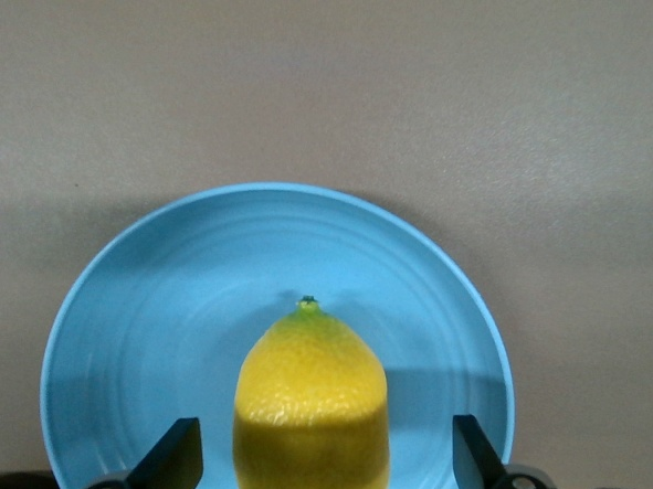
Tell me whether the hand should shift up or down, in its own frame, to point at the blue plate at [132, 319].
up

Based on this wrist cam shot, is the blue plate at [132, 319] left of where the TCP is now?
yes

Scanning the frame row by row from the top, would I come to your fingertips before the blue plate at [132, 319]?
no

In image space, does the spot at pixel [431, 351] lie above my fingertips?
yes

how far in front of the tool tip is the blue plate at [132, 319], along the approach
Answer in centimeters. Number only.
2.1

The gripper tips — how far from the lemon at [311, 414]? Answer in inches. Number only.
1.2

